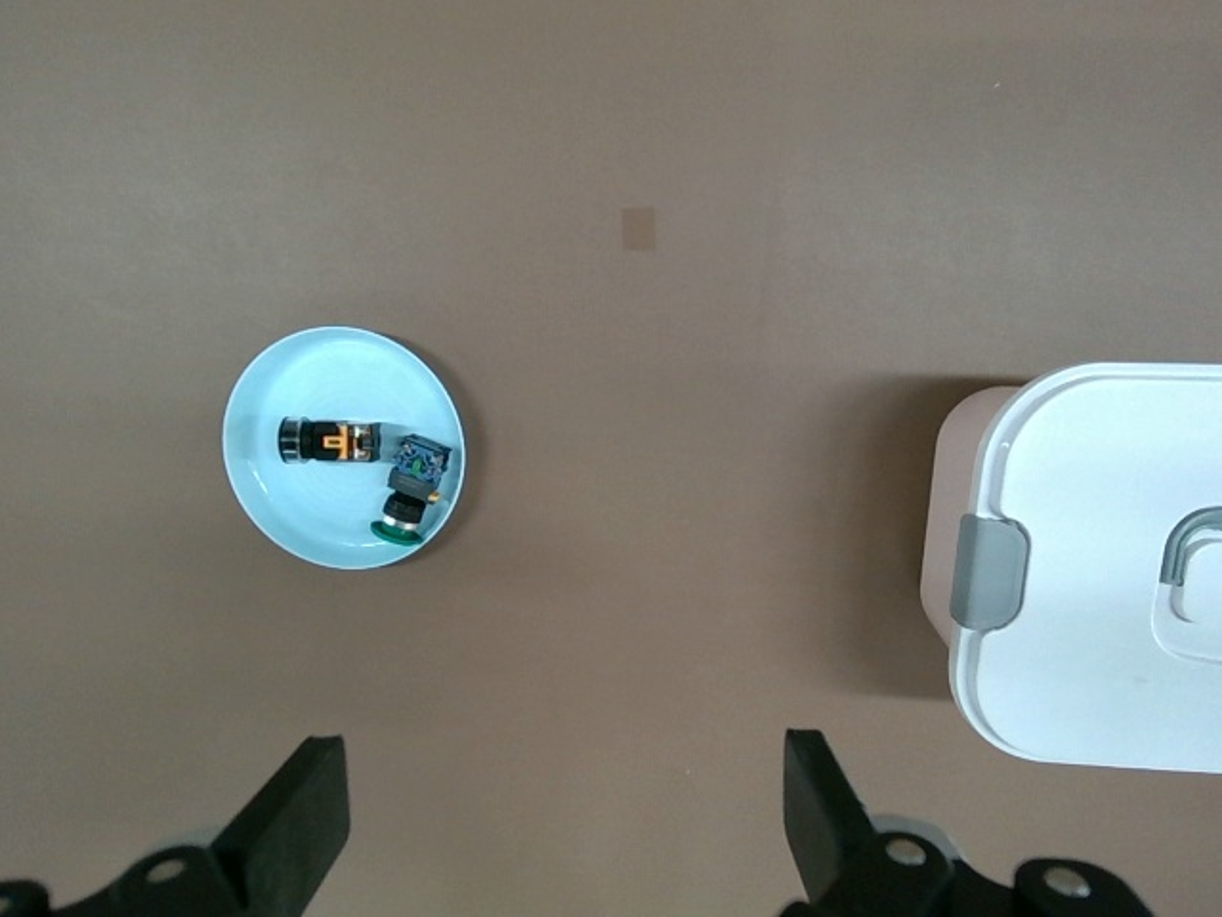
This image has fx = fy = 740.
If the orange switch is the target, which direction of camera turn would correct the aim, right or left?
[a] right [b] left
b
Suppose the image is cut in two down the middle and only the left piece is saved. Is the orange switch in the saved piece?
[a] yes [b] no
a
